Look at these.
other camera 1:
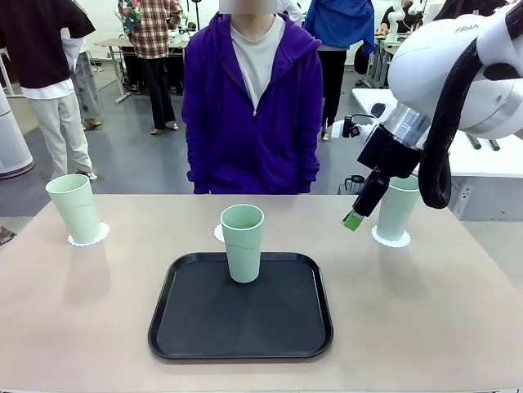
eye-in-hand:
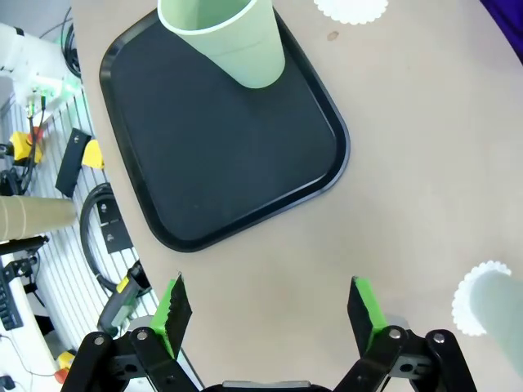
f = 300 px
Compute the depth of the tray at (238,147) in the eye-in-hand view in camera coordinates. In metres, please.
About 0.334 m

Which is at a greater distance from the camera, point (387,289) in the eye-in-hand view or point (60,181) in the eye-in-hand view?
Point (60,181) in the eye-in-hand view

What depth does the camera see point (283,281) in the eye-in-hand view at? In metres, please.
About 0.336 m

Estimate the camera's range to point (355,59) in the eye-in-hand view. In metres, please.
About 0.306 m

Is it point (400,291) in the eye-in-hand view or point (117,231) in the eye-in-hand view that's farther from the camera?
Point (117,231) in the eye-in-hand view

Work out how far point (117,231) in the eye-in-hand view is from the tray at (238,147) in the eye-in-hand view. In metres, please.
About 0.352 m

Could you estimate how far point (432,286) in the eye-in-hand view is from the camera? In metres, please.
About 0.298 m

